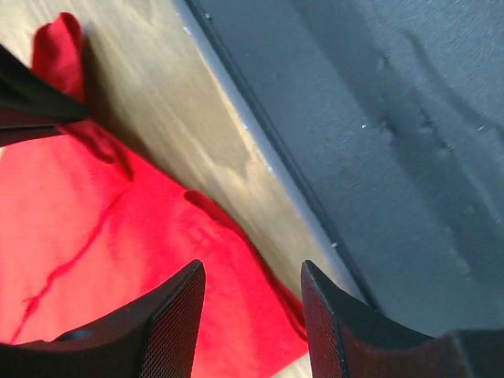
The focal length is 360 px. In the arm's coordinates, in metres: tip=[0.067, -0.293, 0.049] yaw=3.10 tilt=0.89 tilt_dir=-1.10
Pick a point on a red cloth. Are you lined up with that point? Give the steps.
Red cloth: pixel (83, 228)
Spot straight below the gripper: (290, 253)
Gap right in the image ≈ -0.167 m
Gap up in the image ≈ 0.001 m
Image right, in the arm's axes = (cos(yaw), sin(yaw)) = (cos(3.10), sin(3.10)) = (-0.999, 0.042)
Image up, in the arm's axes = (-sin(yaw), cos(yaw)) = (-0.042, -0.999)
Move = gap right * image right + gap up * image up = -0.167 * (-0.999, 0.042) + 0.001 * (-0.042, -0.999) = (0.167, -0.008) m
New position = tip + move = (0.067, -0.293) + (0.167, -0.008) = (0.234, -0.301) m
Distance to move = sqrt(0.167^2 + (-0.008)^2) = 0.167 m
Lined up (within 0.02 m)? 0.167 >= 0.02, so no
